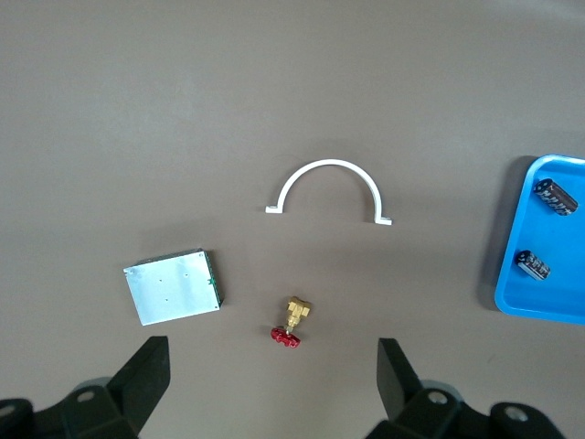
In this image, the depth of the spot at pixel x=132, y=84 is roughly 53.2 cm.
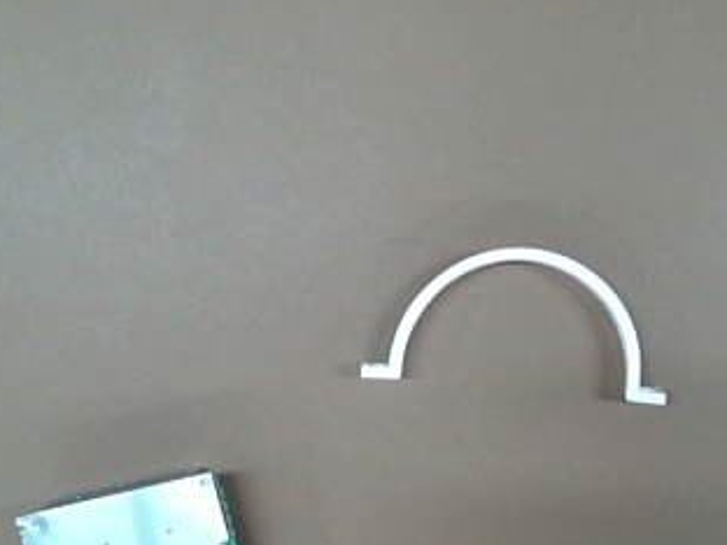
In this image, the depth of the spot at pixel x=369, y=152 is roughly 60.1 cm.
